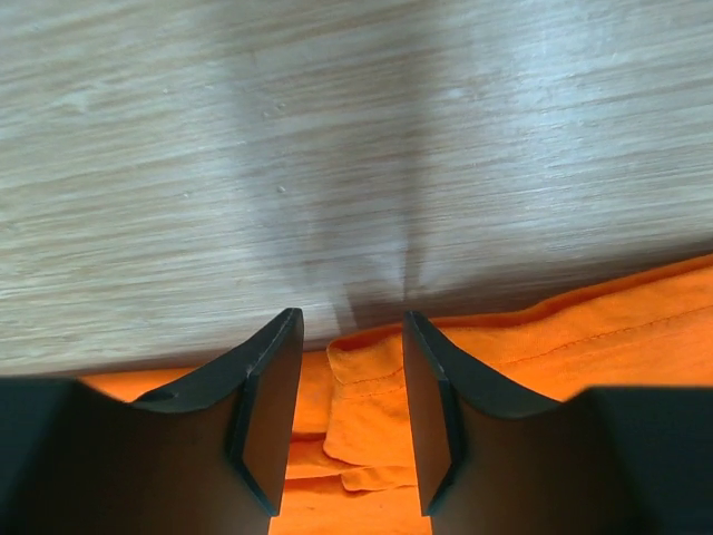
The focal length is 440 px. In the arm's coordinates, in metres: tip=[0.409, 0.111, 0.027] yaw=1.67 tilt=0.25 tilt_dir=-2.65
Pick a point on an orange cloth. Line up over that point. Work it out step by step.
Orange cloth: pixel (637, 329)
Spot straight below the gripper: (353, 296)
Gap right in the picture: about 0.094 m
Gap up in the picture: about 0.004 m
Picture right, in the arm's axes = (cos(yaw), sin(yaw)) = (cos(1.67), sin(1.67)) = (-0.099, 0.995)
Picture up, in the arm's axes = (-sin(yaw), cos(yaw)) = (-0.995, -0.099)
Move = gap right * picture right + gap up * picture up = 0.094 * (-0.099, 0.995) + 0.004 * (-0.995, -0.099) = (-0.013, 0.093) m
Goal = tip + move = (0.409, 0.111) + (-0.013, 0.093) = (0.396, 0.204) m
Length of the move = sqrt((-0.013)^2 + 0.093^2) = 0.094 m
Lined up already (within 0.02 m)? 0.094 >= 0.02, so no
